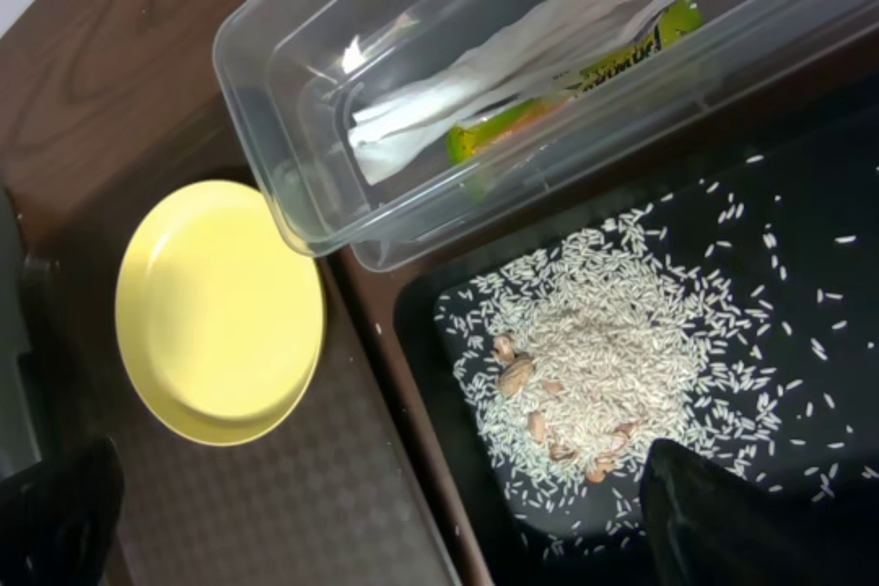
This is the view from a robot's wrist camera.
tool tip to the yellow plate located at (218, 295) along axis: 28 centimetres
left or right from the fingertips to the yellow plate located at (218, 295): left
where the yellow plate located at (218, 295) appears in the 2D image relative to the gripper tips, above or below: above
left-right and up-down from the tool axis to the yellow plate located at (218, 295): left: 12 centimetres, then down: 9 centimetres
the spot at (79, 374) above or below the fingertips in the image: above
